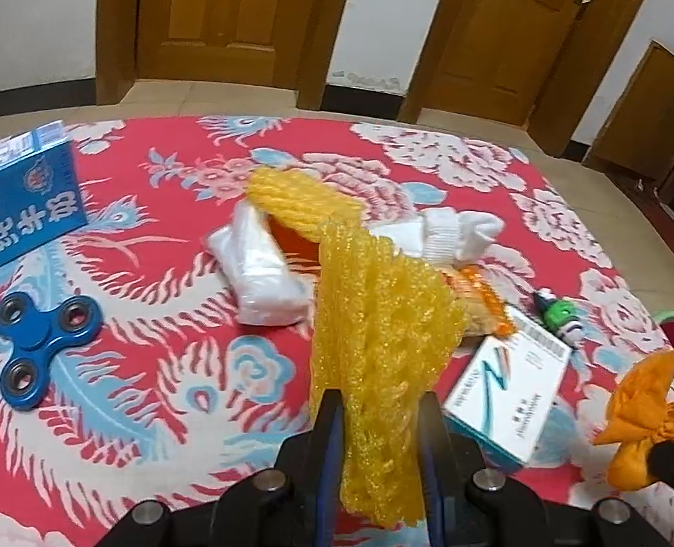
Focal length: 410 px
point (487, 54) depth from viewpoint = 177.1 cm
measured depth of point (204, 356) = 19.1 cm
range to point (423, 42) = 148.7 cm
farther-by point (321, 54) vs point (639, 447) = 135.2 cm
